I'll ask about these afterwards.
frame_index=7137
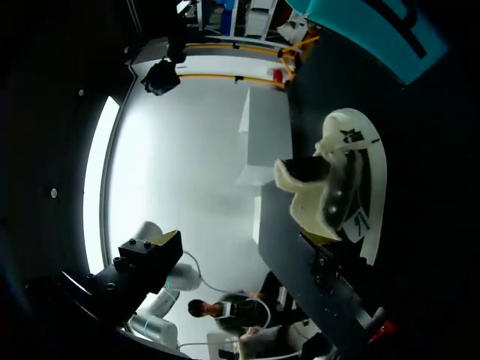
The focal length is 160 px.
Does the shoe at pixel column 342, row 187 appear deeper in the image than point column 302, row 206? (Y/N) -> N
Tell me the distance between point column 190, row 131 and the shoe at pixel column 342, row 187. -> 183.2cm
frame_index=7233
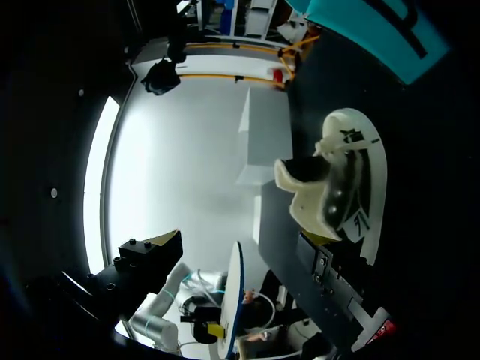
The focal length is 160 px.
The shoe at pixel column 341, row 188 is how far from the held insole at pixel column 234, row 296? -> 21.0cm
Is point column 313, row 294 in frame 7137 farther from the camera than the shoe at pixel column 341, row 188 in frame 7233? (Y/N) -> Y
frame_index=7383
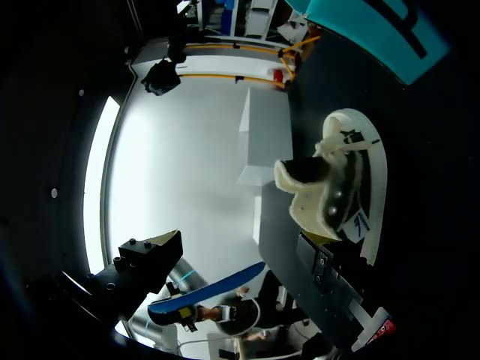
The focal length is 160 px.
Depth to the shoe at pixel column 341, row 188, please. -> 14.7cm
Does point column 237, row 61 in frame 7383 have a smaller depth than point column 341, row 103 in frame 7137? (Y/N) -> N
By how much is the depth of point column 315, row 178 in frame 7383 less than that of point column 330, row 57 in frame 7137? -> 7.2cm
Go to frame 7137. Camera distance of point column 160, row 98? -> 179.1cm
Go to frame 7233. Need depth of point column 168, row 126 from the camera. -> 173.3cm
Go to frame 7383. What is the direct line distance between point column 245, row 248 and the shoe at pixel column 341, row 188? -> 166.9cm
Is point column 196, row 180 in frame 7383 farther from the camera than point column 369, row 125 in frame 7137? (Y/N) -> Y
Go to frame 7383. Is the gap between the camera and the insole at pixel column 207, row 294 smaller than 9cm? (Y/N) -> N
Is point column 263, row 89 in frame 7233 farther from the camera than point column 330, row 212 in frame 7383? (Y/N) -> Y
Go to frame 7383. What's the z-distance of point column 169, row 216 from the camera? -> 158.9cm
